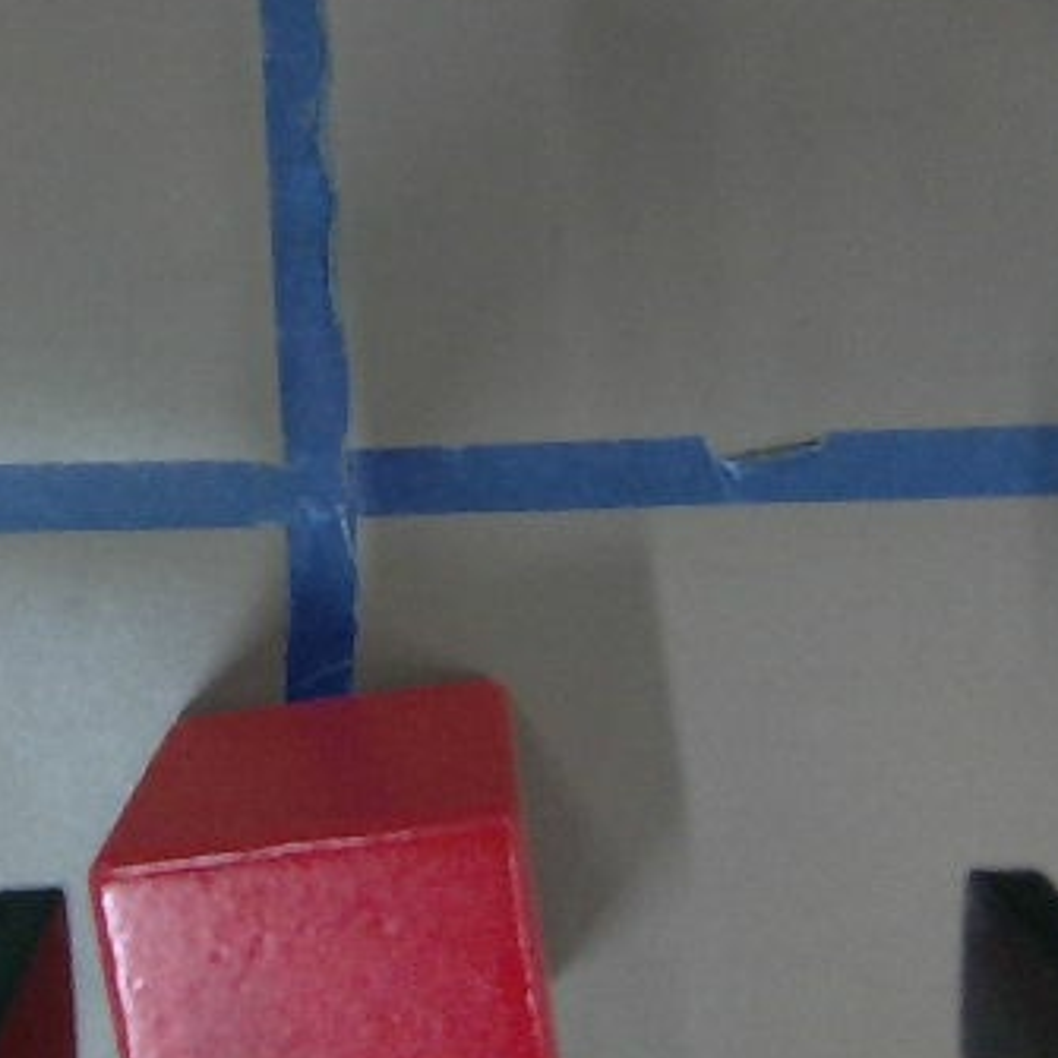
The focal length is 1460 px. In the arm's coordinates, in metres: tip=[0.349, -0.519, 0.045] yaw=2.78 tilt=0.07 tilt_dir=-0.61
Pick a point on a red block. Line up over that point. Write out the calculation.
Red block: pixel (311, 885)
Where the gripper would land: (508, 908)
Offset right in the image ~ -0.022 m
Offset up in the image ~ 0.002 m
Image right, in the arm's axes = (cos(yaw), sin(yaw)) = (cos(2.78), sin(2.78)) = (-0.935, 0.354)
Image up, in the arm's axes = (-sin(yaw), cos(yaw)) = (-0.354, -0.935)
Move = offset right * image right + offset up * image up = -0.022 * (-0.935, 0.354) + 0.002 * (-0.354, -0.935) = (0.020, -0.010) m
New position = tip + move = (0.349, -0.519) + (0.020, -0.010) = (0.369, -0.529) m
Distance to move = sqrt(0.020**2 + (-0.010)**2) = 0.022 m
Already lined up (within 0.02 m)? 0.022 >= 0.02, so no
